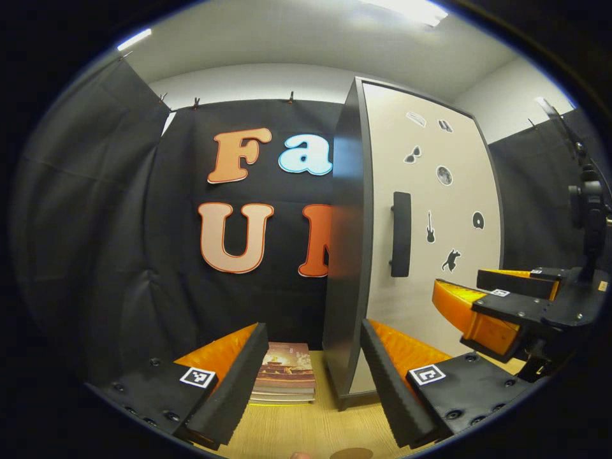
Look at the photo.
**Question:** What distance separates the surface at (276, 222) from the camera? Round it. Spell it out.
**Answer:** Seventy-eight centimetres

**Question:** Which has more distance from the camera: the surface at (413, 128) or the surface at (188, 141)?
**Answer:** The surface at (188, 141)

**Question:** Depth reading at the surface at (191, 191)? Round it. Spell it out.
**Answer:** Eighty centimetres

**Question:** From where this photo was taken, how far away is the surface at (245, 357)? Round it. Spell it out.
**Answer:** Nine centimetres

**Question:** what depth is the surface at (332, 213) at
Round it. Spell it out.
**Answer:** Sixty-eight centimetres

